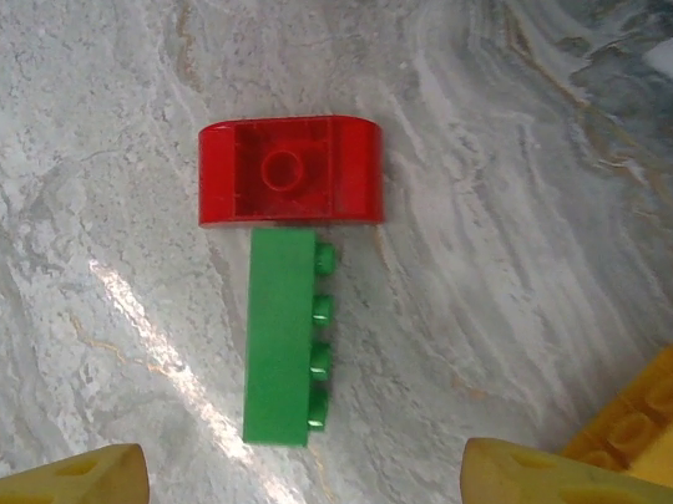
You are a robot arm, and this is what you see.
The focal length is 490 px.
- Which side of the rounded red lego near (289, 172) would I tap, left or right as seen in the image, to move it farther from the orange lego near (659, 406)?
= right
- If I exchange the positions of the orange lego near (659, 406) and the rounded red lego near (289, 172), which way does the rounded red lego near (289, 172) travel in this photo, left or right?
= right
